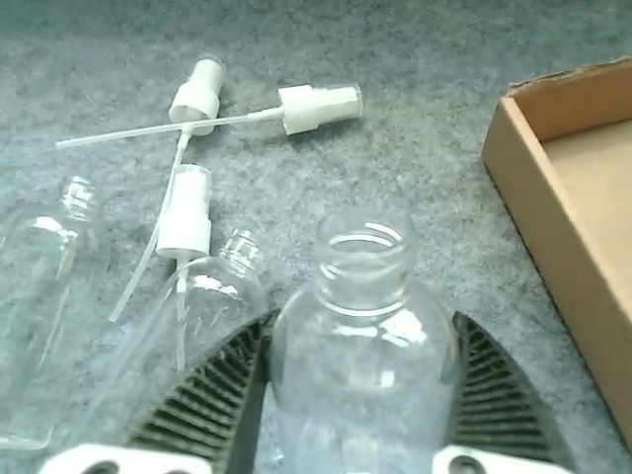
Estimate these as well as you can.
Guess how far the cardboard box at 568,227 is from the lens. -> Approximately 16.2cm.
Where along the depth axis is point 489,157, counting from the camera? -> About 21.0cm.
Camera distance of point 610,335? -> The depth is 15.3cm.
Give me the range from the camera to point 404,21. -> 26.7cm, roughly.
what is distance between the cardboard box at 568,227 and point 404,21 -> About 16.9cm, straight-line.
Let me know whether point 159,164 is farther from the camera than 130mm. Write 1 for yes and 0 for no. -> 1
